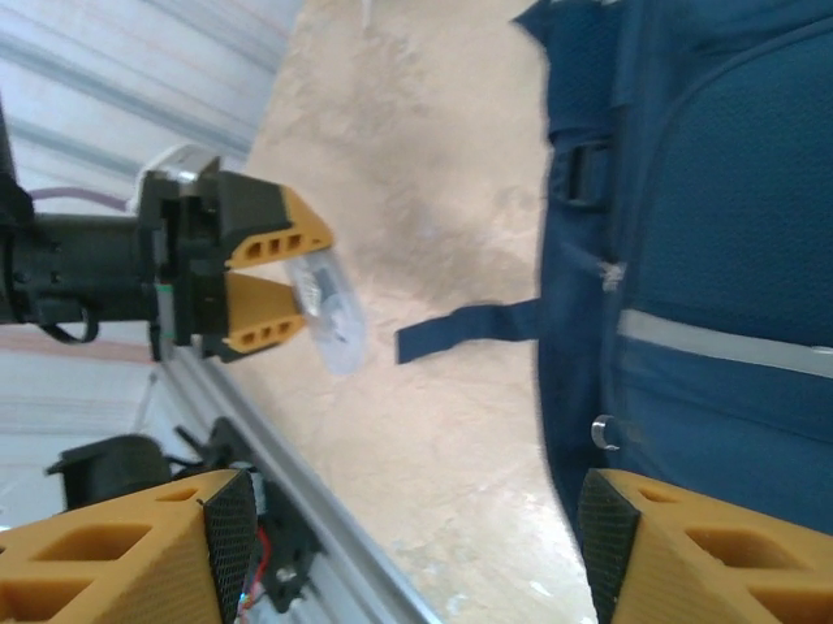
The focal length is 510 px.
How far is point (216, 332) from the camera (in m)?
0.285
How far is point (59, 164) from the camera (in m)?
0.542
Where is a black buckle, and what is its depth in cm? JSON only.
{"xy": [582, 178], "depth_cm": 23.6}
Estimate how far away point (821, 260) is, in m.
0.142
